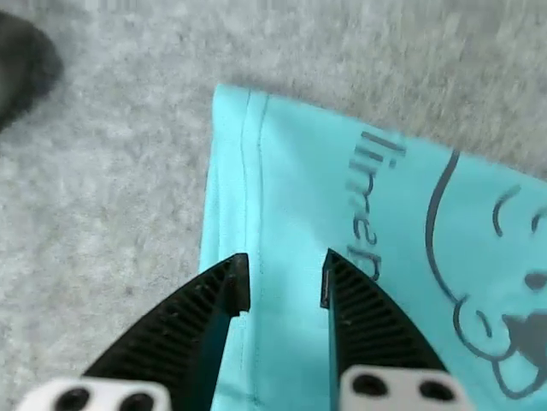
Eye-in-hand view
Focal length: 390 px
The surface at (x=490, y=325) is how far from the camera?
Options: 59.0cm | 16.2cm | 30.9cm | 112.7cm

16.2cm

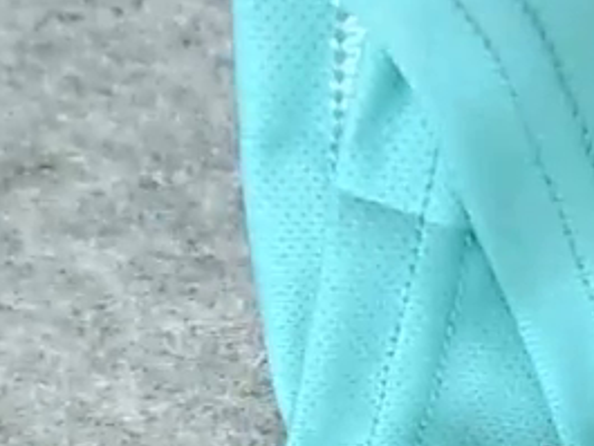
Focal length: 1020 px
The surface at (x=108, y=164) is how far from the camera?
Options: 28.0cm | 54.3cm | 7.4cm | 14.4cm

14.4cm

